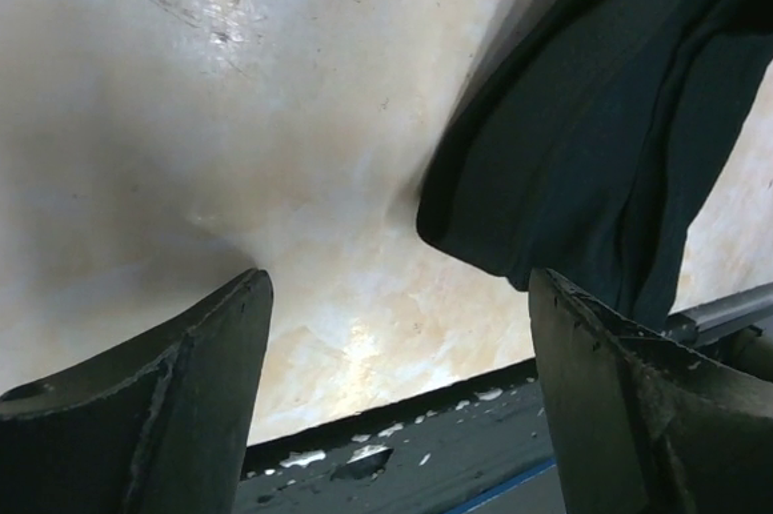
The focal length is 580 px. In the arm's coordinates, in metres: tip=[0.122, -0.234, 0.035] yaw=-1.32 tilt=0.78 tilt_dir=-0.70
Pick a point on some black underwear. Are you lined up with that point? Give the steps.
Black underwear: at (636, 103)
Going straight down, the gripper lands at: (342, 246)
Error right in the image ≈ 0.128 m
Error up in the image ≈ 0.024 m
Image right, in the arm's axes = (cos(yaw), sin(yaw)) = (cos(-1.32), sin(-1.32)) = (0.248, -0.969)
Image up, in the arm's axes = (-sin(yaw), cos(yaw)) = (0.969, 0.248)
Move = error right · image right + error up · image up = 0.128 · (0.248, -0.969) + 0.024 · (0.969, 0.248) = (0.055, -0.118) m
New position = tip + move = (0.122, -0.234) + (0.055, -0.118) = (0.177, -0.352) m
Distance to move = √(0.055² + (-0.118)²) = 0.130 m
Lined up (within 0.02 m)? 0.130 ≥ 0.02, so no
